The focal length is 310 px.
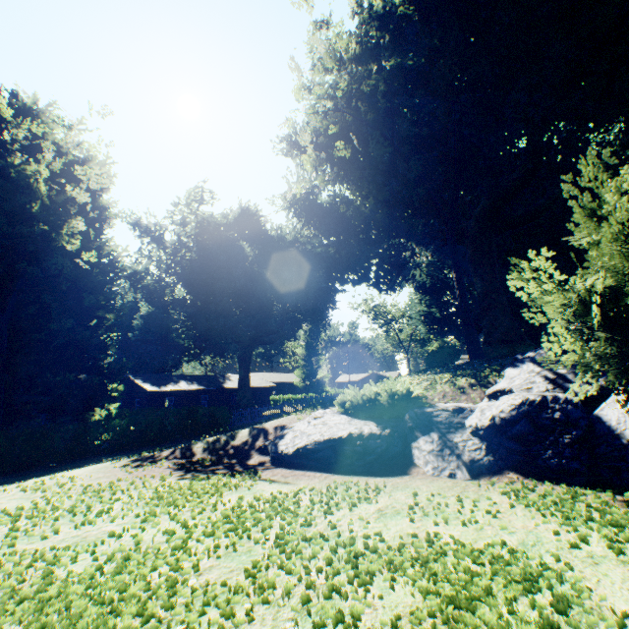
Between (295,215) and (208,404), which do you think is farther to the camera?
(208,404)

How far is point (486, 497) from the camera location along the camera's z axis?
5.81 metres

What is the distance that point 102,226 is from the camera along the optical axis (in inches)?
995

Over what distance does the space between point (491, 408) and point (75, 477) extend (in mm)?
11608

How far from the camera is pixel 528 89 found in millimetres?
17953

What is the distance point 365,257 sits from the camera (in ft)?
87.1

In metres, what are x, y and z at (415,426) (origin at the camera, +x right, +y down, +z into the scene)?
(2.72, 3.01, 8.48)

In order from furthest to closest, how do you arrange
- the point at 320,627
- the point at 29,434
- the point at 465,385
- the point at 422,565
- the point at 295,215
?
1. the point at 295,215
2. the point at 29,434
3. the point at 465,385
4. the point at 422,565
5. the point at 320,627

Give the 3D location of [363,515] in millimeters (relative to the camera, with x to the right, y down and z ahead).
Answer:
(821, 3390, 5305)

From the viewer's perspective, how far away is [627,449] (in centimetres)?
597

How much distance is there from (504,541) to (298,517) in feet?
9.90

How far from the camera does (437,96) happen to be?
60.6ft

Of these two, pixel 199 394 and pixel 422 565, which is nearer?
pixel 422 565

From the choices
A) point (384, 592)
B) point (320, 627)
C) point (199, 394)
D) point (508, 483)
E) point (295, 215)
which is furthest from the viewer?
point (199, 394)

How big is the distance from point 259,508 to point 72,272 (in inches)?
965

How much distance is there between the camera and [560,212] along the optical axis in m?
28.0

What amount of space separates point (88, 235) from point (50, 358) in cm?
1065

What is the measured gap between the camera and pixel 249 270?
38.3 m

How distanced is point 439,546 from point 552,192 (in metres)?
27.6

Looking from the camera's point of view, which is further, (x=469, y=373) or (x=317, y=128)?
(x=317, y=128)

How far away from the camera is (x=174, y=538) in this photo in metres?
4.83

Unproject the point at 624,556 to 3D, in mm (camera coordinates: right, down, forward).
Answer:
(3691, 2884, 3744)

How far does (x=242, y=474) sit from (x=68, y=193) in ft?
54.3
